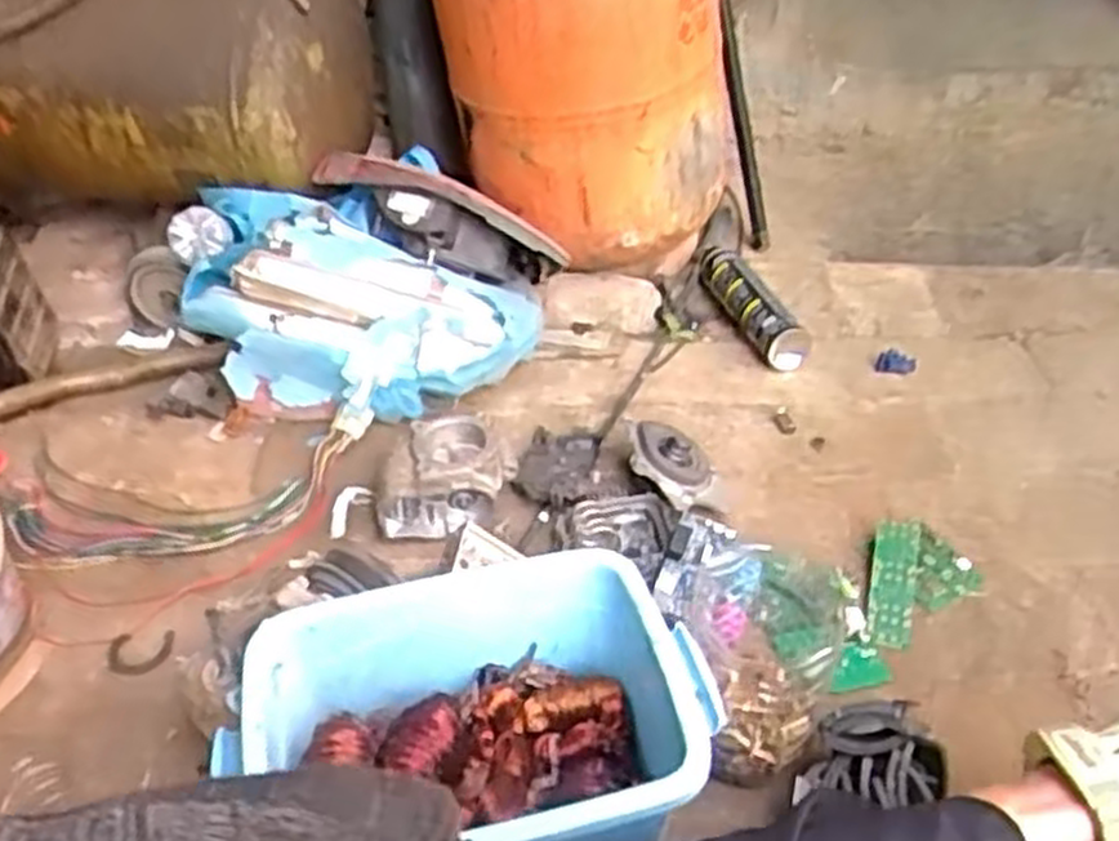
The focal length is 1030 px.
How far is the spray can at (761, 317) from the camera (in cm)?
117.6
